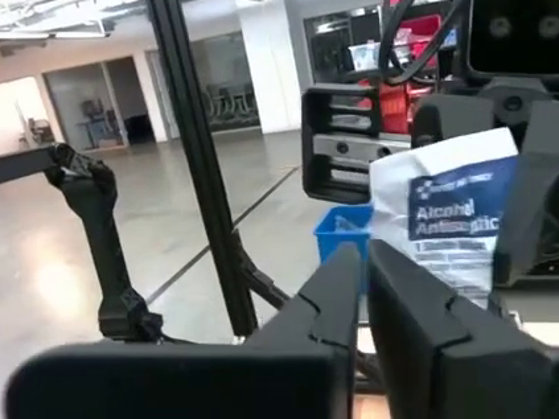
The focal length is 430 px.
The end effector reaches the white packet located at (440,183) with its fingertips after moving 2.4 cm to the right, 1.4 cm up and 1.7 cm forward.
